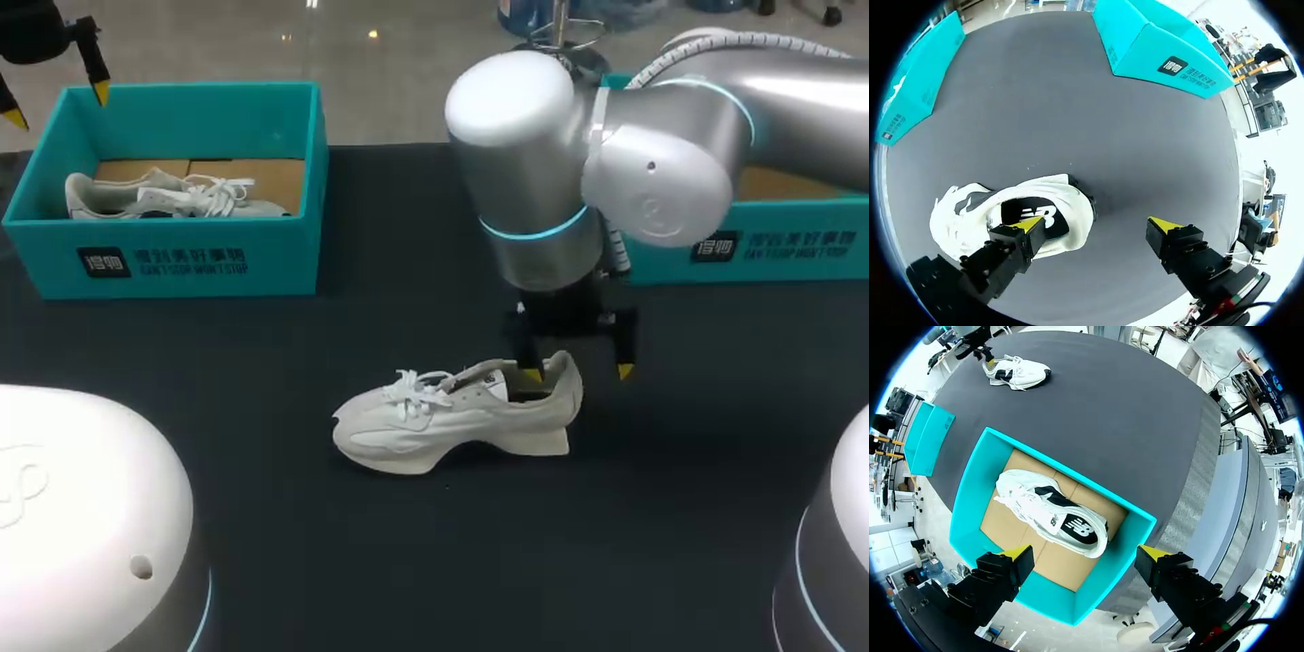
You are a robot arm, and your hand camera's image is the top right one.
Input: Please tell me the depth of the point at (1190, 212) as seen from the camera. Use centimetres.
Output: roughly 28.0 centimetres
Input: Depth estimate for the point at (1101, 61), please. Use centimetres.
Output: roughly 24.0 centimetres
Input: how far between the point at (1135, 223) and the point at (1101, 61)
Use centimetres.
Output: roughly 32.6 centimetres
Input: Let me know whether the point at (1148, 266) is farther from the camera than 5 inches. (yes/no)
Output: yes
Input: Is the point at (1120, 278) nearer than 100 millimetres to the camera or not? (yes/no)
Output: no
